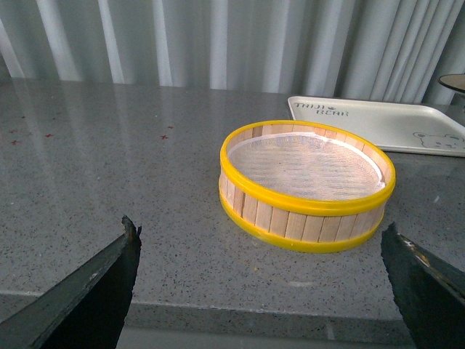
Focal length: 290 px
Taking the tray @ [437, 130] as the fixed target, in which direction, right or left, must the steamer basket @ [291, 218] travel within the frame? right
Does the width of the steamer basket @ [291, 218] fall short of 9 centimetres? No.
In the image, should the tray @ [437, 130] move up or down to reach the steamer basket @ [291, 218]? down
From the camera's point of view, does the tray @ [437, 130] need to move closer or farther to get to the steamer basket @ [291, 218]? closer
